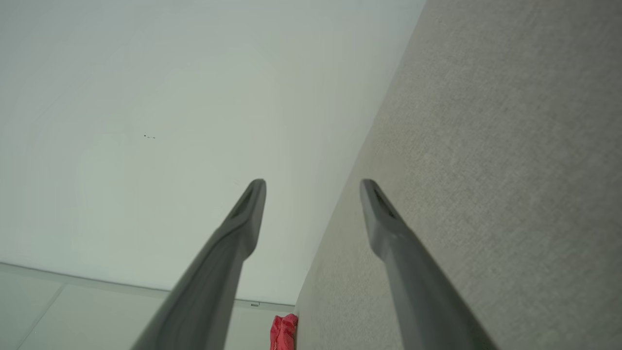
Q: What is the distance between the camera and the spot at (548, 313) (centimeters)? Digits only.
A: 11.8
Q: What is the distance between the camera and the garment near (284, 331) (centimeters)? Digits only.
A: 58.5
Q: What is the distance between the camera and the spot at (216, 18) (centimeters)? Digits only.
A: 51.4
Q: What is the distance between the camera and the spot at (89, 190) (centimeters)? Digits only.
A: 77.7
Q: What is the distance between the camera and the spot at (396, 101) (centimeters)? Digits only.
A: 34.2
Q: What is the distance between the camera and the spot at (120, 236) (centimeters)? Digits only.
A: 89.1
